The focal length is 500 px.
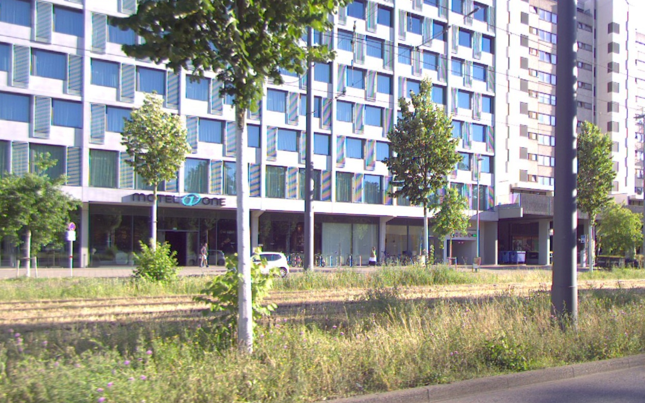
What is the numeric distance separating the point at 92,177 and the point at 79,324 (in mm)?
29695

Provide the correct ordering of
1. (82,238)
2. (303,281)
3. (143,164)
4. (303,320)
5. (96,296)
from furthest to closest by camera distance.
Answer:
(82,238)
(143,164)
(303,281)
(96,296)
(303,320)

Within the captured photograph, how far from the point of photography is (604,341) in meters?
5.95

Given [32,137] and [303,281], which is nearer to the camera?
[303,281]

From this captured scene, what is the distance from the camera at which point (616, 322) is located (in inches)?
253

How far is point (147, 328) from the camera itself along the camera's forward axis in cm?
726

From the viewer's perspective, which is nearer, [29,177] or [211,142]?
[29,177]

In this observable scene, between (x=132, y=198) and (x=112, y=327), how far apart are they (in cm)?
2974

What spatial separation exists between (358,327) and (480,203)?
42.7 meters

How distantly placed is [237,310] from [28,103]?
33.5m

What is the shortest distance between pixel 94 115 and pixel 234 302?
32782 millimetres

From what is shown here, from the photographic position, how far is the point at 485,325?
18.9 ft

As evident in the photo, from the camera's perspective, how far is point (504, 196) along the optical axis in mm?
56272

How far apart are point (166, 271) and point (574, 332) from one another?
1208 cm

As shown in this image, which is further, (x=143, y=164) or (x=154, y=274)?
(x=143, y=164)

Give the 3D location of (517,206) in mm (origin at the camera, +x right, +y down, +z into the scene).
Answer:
(18121, 441, 44978)

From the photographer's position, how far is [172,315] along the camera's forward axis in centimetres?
804

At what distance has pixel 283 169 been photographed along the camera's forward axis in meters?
39.7

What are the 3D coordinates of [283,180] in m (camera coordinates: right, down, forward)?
(-2.86, -1.49, 39.61)

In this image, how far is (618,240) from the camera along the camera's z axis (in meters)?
46.3

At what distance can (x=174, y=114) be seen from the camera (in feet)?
55.4

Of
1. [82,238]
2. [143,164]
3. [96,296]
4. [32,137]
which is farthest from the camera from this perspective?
[82,238]

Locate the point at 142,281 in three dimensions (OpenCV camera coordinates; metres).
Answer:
(-5.02, 2.19, 14.77)
